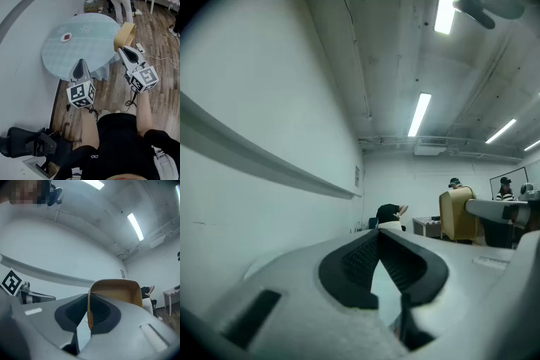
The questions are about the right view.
**Question:** Which has more distance from the camera: point 303,205 or point 403,104?
**Answer:** Farther: point 403,104

**Question:** What's the length of the vector from point 403,104 to point 362,104?
**Answer:** The distance is about 94cm.

**Question:** Identify the one closer to the camera: point 362,104 or point 330,160.
**Answer:** Point 330,160 is the nearer one.

